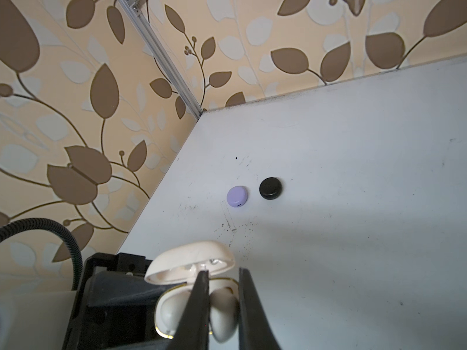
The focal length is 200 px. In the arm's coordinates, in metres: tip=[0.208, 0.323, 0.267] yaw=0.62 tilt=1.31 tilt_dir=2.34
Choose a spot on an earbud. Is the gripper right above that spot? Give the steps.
Earbud: pixel (224, 305)
Spot straight below the gripper: (223, 283)
Gap right in the image: about 0.001 m
Gap up in the image: about -0.008 m
Image right, in the arm's axes = (cos(yaw), sin(yaw)) = (cos(0.62), sin(0.62)) = (0.814, 0.581)
Image up, in the arm's axes = (-sin(yaw), cos(yaw)) = (-0.581, 0.814)
Move = gap right * image right + gap up * image up = 0.001 * (0.814, 0.581) + (-0.008) * (-0.581, 0.814) = (0.005, -0.006) m
Target = tip + move = (0.208, 0.323) + (0.005, -0.006) = (0.213, 0.317) m
Length of the move = sqrt(0.005^2 + (-0.006)^2) = 0.008 m
Lined up (within 0.02 m)? 0.008 < 0.02, so yes
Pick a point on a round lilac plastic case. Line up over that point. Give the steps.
Round lilac plastic case: pixel (236, 197)
Spot straight below the gripper: (223, 283)
Gap right in the image: about -0.087 m, ignoring height (the point only appears right of the landing spot because of the viewpoint)
Gap up in the image: about 0.248 m
Image right, in the arm's axes = (cos(yaw), sin(yaw)) = (cos(0.62), sin(0.62)) = (0.814, 0.581)
Image up, in the arm's axes = (-sin(yaw), cos(yaw)) = (-0.581, 0.814)
Move = gap right * image right + gap up * image up = -0.087 * (0.814, 0.581) + 0.248 * (-0.581, 0.814) = (-0.215, 0.151) m
Target = tip + move = (0.208, 0.323) + (-0.215, 0.151) = (-0.007, 0.474) m
Length of the move = sqrt((-0.215)^2 + 0.151^2) = 0.263 m
Lined up before moving (within 0.02 m)? 0.263 >= 0.02, so no
